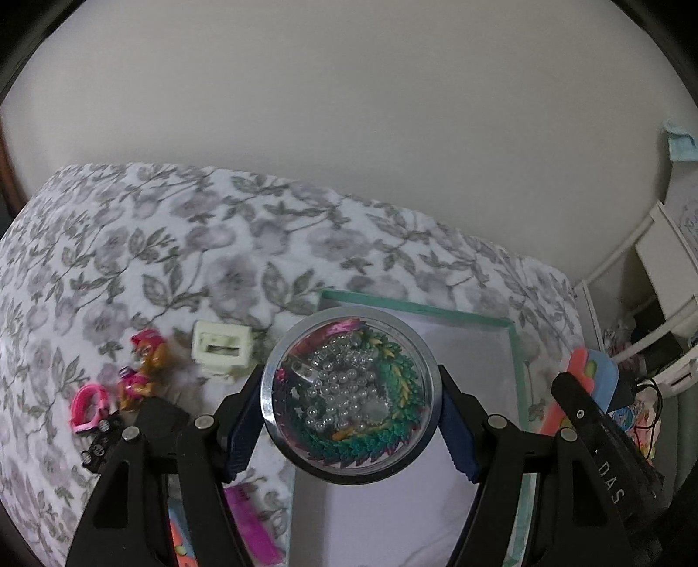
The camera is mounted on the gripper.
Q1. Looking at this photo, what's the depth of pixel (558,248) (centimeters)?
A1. The depth is 39.2 centimeters.

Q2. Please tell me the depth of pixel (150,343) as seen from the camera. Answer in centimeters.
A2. Roughly 18.6 centimeters.

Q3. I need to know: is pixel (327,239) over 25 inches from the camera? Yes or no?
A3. No

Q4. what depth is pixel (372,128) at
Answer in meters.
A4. Estimated at 0.311 meters.

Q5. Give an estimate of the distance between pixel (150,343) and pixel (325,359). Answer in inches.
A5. Roughly 7.4 inches in a straight line.

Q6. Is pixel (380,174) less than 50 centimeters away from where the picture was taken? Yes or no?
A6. Yes

